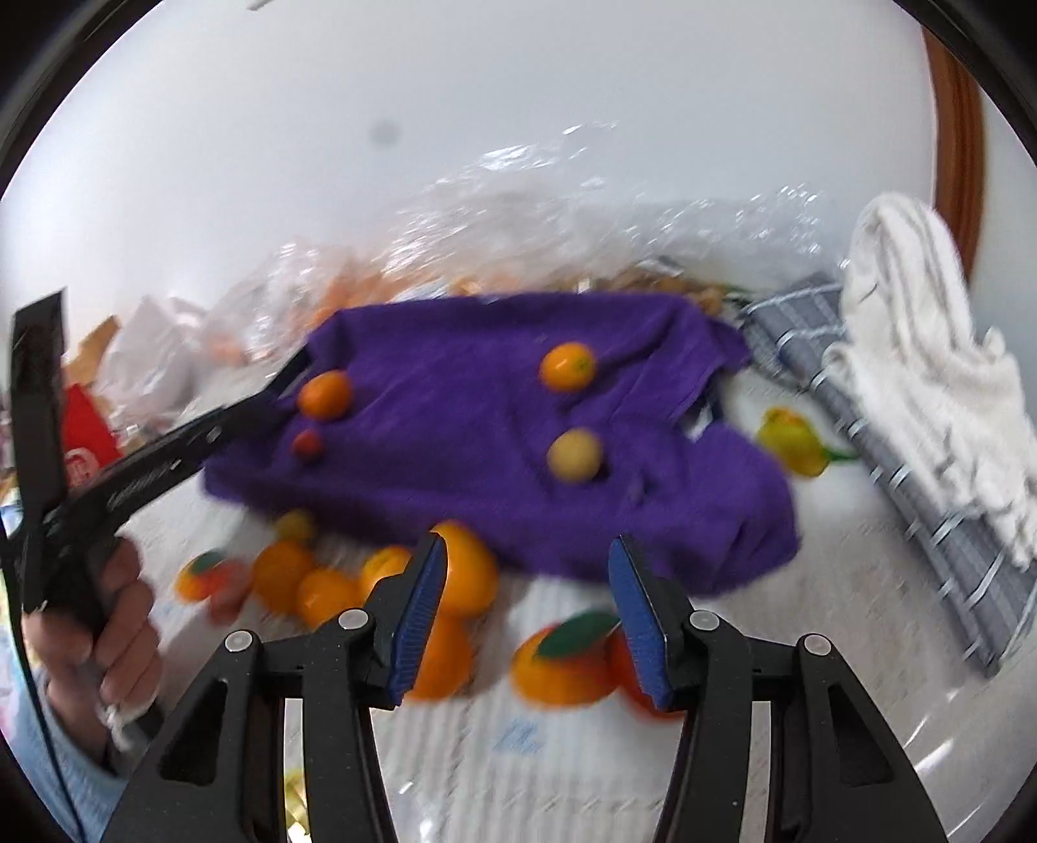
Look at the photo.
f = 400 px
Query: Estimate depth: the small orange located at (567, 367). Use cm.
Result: 24.1
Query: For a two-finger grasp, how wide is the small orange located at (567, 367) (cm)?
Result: 3.6
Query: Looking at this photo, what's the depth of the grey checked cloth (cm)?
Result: 23.6
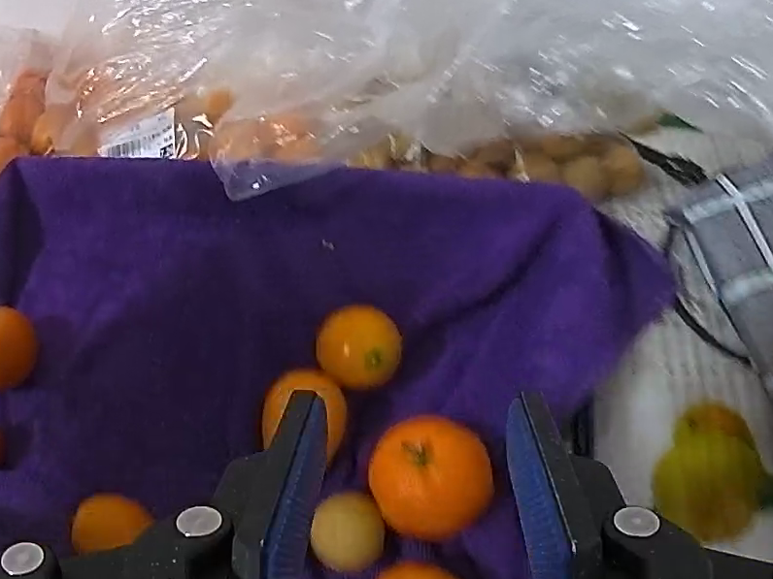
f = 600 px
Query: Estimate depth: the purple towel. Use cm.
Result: 27.1
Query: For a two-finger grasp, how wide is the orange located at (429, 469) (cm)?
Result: 4.0
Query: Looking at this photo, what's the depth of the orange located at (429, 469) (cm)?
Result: 18.2
